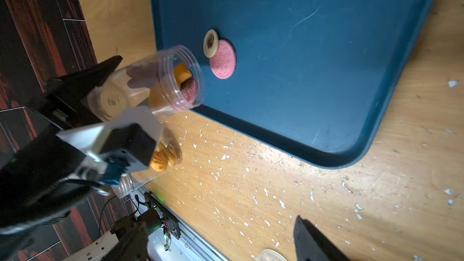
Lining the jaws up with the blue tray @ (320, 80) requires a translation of 8.9 centimetres to the right and 5.2 centimetres up.
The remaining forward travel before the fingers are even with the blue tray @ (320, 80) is 9.9 centimetres.
